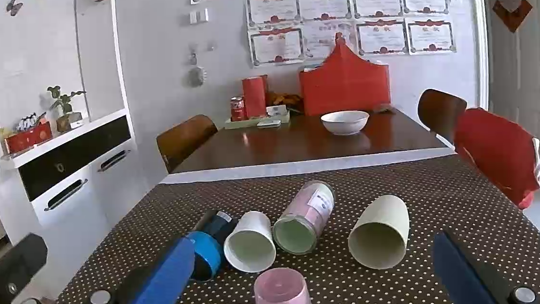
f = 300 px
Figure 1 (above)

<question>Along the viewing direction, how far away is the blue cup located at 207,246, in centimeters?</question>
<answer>38.3 centimetres.</answer>
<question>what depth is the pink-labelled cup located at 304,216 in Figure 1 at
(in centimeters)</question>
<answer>42.6 centimetres.</answer>
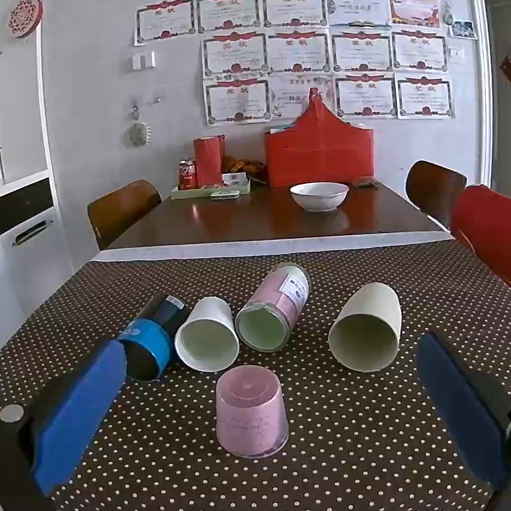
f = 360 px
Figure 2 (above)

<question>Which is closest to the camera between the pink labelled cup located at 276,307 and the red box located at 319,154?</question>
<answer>The pink labelled cup.</answer>
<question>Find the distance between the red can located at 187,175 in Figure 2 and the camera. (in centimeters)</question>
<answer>138.4 centimetres.</answer>
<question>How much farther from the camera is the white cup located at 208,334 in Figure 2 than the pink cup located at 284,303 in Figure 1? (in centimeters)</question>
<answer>14.3 centimetres.</answer>
